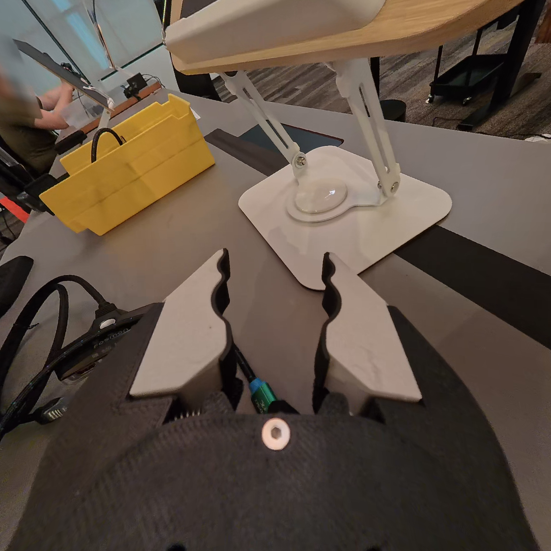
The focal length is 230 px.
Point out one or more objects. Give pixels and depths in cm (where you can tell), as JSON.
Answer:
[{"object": "yellow bin", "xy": [134, 176], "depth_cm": 40.4}, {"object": "white stand", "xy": [343, 220], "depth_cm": 24.9}, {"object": "switch", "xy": [98, 337], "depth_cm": 21.1}, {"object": "thick black cable", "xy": [38, 304]}]

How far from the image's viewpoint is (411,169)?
0.264 m

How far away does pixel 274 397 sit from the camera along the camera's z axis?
167mm

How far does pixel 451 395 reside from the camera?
61 millimetres

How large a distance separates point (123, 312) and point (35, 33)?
5.366m

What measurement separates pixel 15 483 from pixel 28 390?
0.079 meters

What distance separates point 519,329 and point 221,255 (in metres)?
0.190

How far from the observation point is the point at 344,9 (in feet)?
0.287

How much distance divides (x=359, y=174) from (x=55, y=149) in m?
1.832

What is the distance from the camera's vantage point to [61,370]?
0.198 m

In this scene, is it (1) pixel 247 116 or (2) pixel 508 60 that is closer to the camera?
(1) pixel 247 116

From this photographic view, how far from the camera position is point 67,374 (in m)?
0.197

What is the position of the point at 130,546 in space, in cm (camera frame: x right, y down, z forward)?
(-2.3, 4.3, 3.6)

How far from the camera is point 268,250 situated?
0.268m

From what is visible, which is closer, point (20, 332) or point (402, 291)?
point (402, 291)

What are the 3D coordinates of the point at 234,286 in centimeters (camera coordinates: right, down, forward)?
(-4.5, 1.2, 25.2)

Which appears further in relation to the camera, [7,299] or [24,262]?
[24,262]

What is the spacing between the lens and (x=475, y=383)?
13.9 centimetres
